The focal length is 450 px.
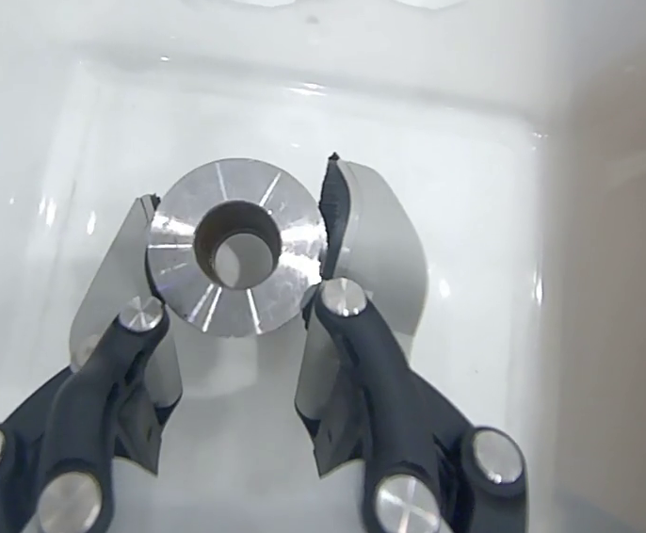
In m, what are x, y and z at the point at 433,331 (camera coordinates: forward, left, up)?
(0.161, -0.036, -0.021)

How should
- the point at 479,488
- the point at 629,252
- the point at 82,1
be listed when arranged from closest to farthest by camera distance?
the point at 479,488 → the point at 82,1 → the point at 629,252

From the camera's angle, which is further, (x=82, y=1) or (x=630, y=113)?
(x=630, y=113)

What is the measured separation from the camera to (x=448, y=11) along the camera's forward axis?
0.115 meters

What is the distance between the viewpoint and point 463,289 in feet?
0.535

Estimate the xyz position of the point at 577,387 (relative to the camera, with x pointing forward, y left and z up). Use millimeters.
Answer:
(152, -77, -37)

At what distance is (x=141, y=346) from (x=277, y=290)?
1.30 inches

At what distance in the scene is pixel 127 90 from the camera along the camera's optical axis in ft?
0.467

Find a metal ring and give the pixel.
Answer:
(184, 282)

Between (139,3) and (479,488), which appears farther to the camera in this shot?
(139,3)

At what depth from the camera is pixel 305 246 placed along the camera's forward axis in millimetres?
107

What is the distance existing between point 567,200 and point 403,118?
63 millimetres

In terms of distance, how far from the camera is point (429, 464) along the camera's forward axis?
0.231 feet

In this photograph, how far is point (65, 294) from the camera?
0.451 feet

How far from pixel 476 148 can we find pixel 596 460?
0.337 ft

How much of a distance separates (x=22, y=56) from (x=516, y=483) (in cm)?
16.9

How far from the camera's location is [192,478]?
14.5cm

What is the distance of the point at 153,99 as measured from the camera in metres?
0.144
